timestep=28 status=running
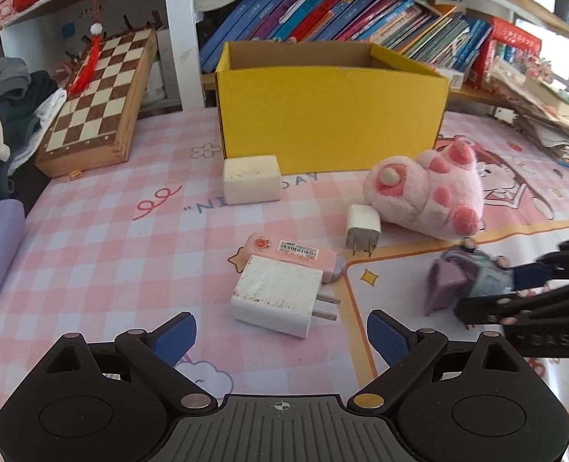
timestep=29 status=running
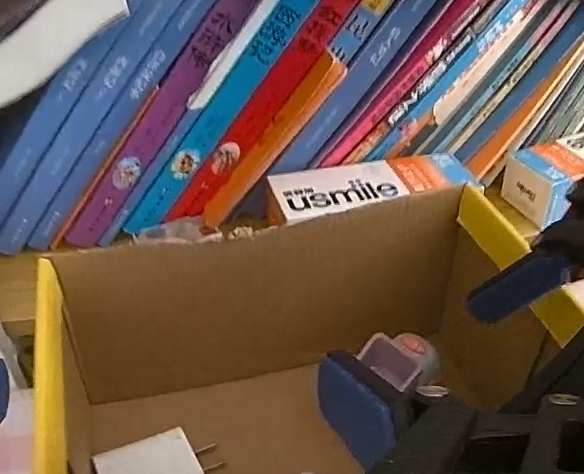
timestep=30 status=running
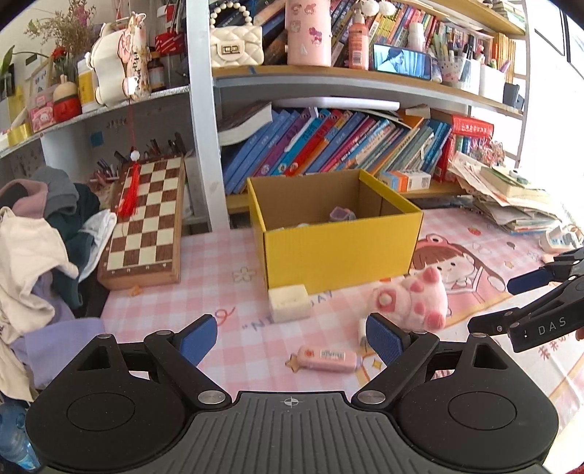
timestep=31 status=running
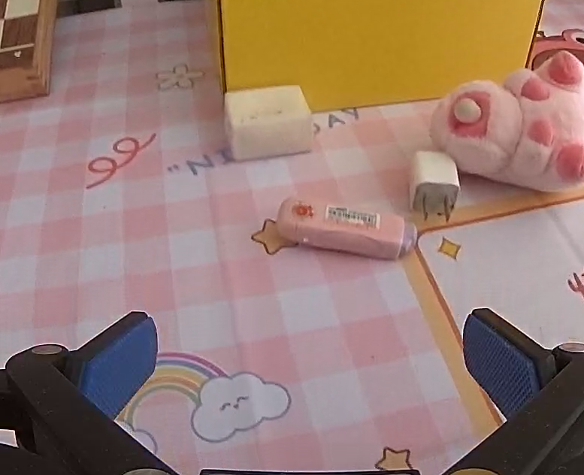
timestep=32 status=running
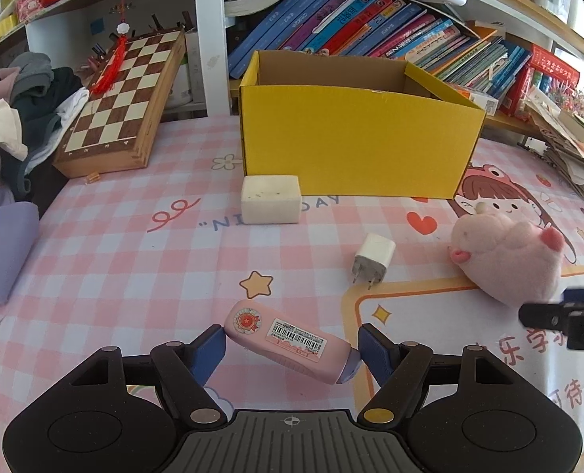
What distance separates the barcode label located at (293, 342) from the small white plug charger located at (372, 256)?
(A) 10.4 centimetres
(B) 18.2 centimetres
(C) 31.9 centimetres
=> A
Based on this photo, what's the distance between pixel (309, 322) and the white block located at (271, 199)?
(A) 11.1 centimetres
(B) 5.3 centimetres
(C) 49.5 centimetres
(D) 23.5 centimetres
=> A
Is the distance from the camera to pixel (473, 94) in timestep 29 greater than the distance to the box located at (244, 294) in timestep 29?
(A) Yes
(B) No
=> A
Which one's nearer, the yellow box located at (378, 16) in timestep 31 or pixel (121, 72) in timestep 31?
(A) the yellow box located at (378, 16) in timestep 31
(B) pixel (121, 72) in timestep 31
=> A
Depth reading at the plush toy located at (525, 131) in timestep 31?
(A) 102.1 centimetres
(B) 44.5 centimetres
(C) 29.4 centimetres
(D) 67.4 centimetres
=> C
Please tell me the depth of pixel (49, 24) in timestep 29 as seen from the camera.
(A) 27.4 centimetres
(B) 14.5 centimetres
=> A
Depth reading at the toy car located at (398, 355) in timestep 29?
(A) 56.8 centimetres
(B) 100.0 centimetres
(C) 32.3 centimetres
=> C
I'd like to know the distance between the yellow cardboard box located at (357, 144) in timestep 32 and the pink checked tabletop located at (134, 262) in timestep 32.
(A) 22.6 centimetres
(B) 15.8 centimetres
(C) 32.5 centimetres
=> A
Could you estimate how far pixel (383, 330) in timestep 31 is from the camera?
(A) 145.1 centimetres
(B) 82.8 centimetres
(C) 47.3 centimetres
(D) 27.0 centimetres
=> D
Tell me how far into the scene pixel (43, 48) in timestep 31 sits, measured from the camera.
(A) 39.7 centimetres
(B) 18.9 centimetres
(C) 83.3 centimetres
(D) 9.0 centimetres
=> A
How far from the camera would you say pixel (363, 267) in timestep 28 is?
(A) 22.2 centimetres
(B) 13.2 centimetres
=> A
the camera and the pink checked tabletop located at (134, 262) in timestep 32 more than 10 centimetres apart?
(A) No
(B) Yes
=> B
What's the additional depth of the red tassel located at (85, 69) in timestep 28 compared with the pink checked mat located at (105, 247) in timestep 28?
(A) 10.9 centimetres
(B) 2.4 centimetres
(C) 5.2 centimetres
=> A
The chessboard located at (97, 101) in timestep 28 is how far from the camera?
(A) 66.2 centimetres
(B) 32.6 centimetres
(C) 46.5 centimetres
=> B
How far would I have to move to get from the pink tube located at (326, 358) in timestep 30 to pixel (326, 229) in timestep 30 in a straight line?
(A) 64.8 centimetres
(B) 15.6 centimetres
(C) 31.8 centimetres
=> B
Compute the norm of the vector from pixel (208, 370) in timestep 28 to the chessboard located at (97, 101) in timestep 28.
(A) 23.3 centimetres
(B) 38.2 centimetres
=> B
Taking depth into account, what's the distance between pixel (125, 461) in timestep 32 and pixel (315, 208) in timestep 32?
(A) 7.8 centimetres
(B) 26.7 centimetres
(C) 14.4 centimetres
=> B
